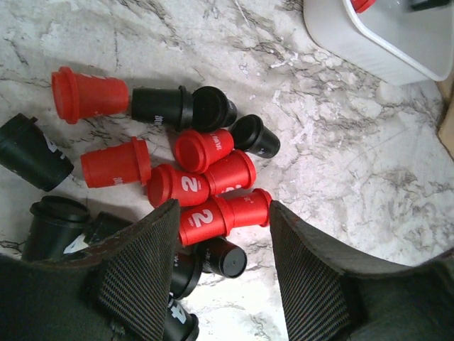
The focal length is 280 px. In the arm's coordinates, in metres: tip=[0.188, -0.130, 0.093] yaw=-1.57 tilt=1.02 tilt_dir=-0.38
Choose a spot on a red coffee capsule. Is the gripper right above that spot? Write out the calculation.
Red coffee capsule: pixel (188, 187)
Where the gripper would land: (160, 196)
Gap right in the picture: about 0.012 m
Gap up in the picture: about 0.008 m
Picture right, in the arm's axes = (cos(yaw), sin(yaw)) = (cos(-1.57), sin(-1.57)) = (0.001, -1.000)
Picture up, in the arm's axes = (-sin(yaw), cos(yaw)) = (1.000, 0.001)
Move = gap right * picture right + gap up * picture up = 0.012 * (0.001, -1.000) + 0.008 * (1.000, 0.001) = (0.008, -0.012) m
Goal = tip + move = (0.188, -0.130) + (0.008, -0.012) = (0.196, -0.142) m
Distance to move = sqrt(0.008^2 + (-0.012)^2) = 0.014 m
Lined up (within 0.02 m)? 0.014 < 0.02, so yes
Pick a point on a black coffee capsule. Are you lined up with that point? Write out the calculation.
Black coffee capsule: pixel (29, 154)
Where the gripper would land: (160, 196)
Gap right in the picture: about -0.088 m
Gap up in the picture: about 0.028 m
Picture right, in the arm's axes = (cos(yaw), sin(yaw)) = (cos(-1.57), sin(-1.57)) = (0.001, -1.000)
Picture up, in the arm's axes = (-sin(yaw), cos(yaw)) = (1.000, 0.001)
Move = gap right * picture right + gap up * picture up = -0.088 * (0.001, -1.000) + 0.028 * (1.000, 0.001) = (0.028, 0.088) m
Goal = tip + move = (0.188, -0.130) + (0.028, 0.088) = (0.216, -0.042) m
Distance to move = sqrt(0.028^2 + 0.088^2) = 0.092 m
Lined up (within 0.02 m)? 0.092 >= 0.02, so no
